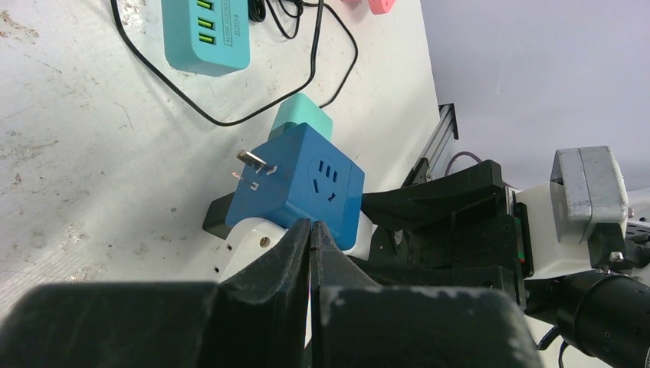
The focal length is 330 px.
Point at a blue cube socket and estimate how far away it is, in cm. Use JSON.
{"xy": [312, 188], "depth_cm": 18.4}
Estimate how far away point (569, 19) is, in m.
0.560
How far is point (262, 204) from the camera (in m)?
0.182
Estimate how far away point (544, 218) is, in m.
0.199
